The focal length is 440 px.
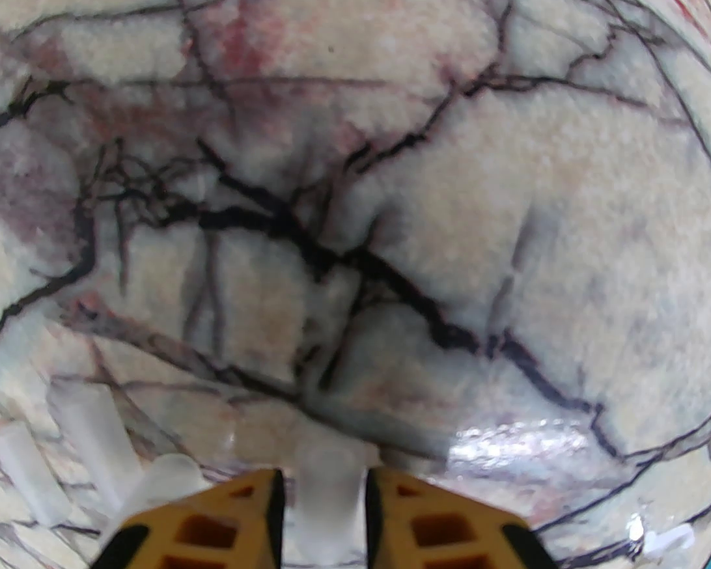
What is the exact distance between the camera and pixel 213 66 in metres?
0.08

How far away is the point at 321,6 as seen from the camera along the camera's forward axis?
0.08 m

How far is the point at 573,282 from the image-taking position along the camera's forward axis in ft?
0.29

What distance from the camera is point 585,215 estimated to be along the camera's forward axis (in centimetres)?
8.7

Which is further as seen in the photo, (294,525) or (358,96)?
(294,525)

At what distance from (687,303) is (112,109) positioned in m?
0.15

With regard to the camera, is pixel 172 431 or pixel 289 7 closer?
pixel 289 7

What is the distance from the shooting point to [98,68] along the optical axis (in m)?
0.08

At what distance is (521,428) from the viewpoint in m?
0.10

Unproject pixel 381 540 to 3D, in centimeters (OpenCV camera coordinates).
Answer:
(0.6, 4.6, 6.9)

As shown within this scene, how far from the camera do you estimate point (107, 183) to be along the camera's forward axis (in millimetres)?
86

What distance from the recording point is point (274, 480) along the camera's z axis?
81mm

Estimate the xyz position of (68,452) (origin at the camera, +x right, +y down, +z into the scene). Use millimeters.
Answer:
(-87, 53, 104)

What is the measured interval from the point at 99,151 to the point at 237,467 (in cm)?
8.5

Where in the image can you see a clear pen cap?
[330,504]

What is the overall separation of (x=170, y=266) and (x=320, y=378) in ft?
0.14
